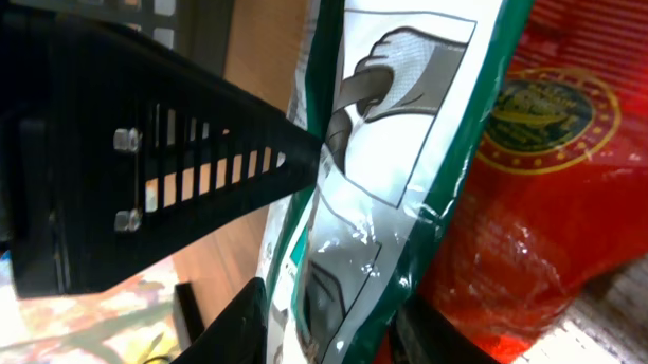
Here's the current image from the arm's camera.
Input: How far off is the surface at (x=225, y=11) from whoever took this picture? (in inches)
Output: 10.7
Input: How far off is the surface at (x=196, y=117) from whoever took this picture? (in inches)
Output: 3.5
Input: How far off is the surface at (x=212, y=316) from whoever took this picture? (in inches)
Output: 15.1
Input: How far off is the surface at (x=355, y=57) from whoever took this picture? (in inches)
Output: 3.3
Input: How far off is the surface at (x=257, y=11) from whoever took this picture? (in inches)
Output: 9.3
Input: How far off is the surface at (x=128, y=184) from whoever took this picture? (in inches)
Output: 3.3
